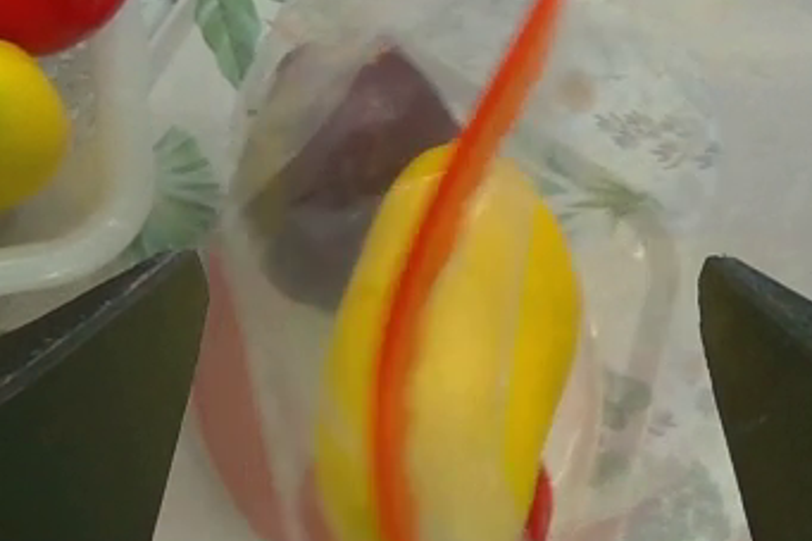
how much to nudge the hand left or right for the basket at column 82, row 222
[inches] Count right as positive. -4.6
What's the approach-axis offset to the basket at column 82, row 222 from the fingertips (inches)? 3.6
